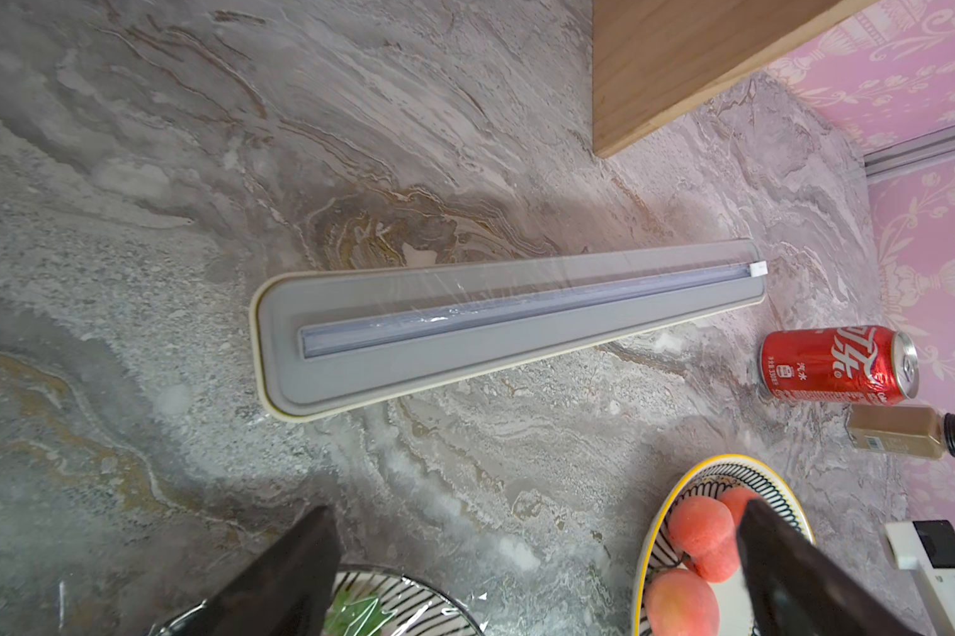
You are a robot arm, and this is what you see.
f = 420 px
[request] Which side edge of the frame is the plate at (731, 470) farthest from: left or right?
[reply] left
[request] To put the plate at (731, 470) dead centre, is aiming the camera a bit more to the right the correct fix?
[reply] yes
